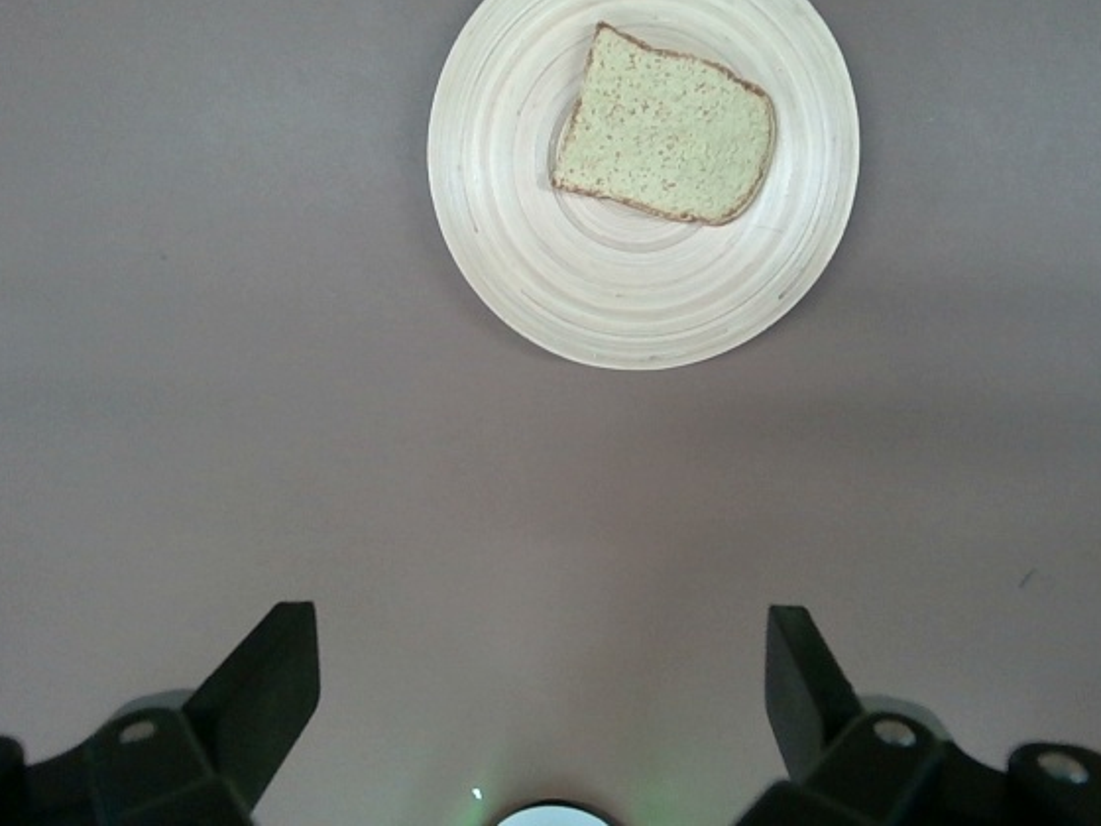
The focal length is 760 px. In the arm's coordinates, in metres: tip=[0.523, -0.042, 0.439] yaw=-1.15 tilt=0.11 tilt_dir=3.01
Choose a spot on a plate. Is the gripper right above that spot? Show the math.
Plate: at (547, 258)
Where the gripper would land: (607, 346)
Error right in the picture ≈ -0.044 m
Error up in the picture ≈ 0.065 m
Picture right, in the arm's axes = (cos(yaw), sin(yaw)) = (cos(-1.15), sin(-1.15)) = (0.408, -0.913)
Picture up, in the arm's axes = (-sin(yaw), cos(yaw)) = (0.913, 0.408)
Move = error right · picture right + error up · picture up = -0.044 · (0.408, -0.913) + 0.065 · (0.913, 0.408) = (0.041, 0.067) m
Target = tip + move = (0.523, -0.042) + (0.041, 0.067) = (0.564, 0.025) m
Length of the move = √(0.041² + 0.067²) = 0.079 m
Lined up (within 0.02 m)? 0.079 ≥ 0.02, so no
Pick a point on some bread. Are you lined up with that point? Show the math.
Bread: at (663, 122)
Where the gripper would land: (607, 346)
Error right in the picture ≈ 0.042 m
Error up in the picture ≈ 0.160 m
Picture right, in the arm's axes = (cos(yaw), sin(yaw)) = (cos(-1.15), sin(-1.15)) = (0.408, -0.913)
Picture up, in the arm's axes = (-sin(yaw), cos(yaw)) = (0.913, 0.408)
Move = error right · picture right + error up · picture up = 0.042 · (0.408, -0.913) + 0.160 · (0.913, 0.408) = (0.163, 0.027) m
Target = tip + move = (0.523, -0.042) + (0.163, 0.027) = (0.686, -0.015) m
Length of the move = √(0.163² + 0.027²) = 0.165 m
Lined up (within 0.02 m)? 0.165 ≥ 0.02, so no
